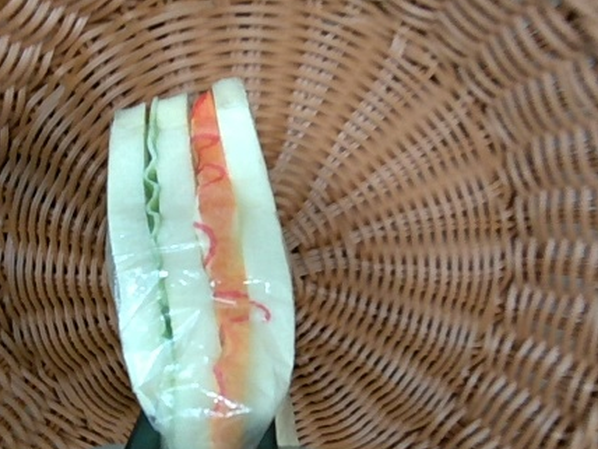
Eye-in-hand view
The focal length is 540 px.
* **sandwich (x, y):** column 199, row 311
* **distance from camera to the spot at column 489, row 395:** 24 cm
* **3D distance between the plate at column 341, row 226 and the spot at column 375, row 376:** Not found
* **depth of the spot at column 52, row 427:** 23 cm
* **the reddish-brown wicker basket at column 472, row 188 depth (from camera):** 23 cm
